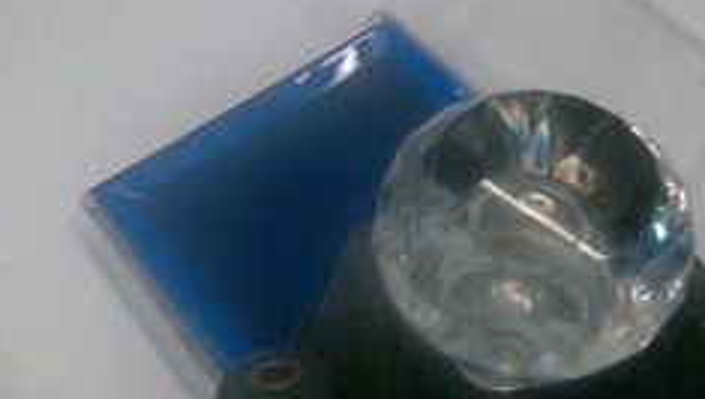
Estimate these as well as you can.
- the surface at (124, 316) distance from viewpoint: 15.2 cm
- the surface at (124, 316) → the surface at (139, 184) length: 2.9 cm
- the surface at (10, 295) depth from viewpoint: 15.7 cm
